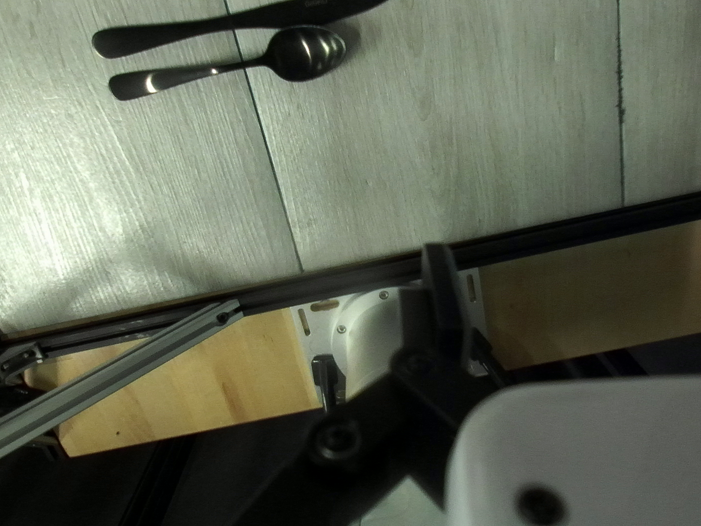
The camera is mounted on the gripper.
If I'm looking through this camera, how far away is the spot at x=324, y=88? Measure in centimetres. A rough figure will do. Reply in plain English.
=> The estimated depth of the spot at x=324, y=88 from the camera is 43 cm.
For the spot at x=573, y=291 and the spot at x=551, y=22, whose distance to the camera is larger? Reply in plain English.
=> Ranking the spot at x=573, y=291 and the spot at x=551, y=22 by depth, the farther comes out as the spot at x=573, y=291.
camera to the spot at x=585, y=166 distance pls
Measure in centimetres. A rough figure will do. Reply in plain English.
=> Seen from the camera, the spot at x=585, y=166 lies at a depth of 45 cm.
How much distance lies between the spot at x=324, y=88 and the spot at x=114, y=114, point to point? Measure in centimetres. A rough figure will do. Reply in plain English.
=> The vector from the spot at x=324, y=88 to the spot at x=114, y=114 has a length of 18 cm.
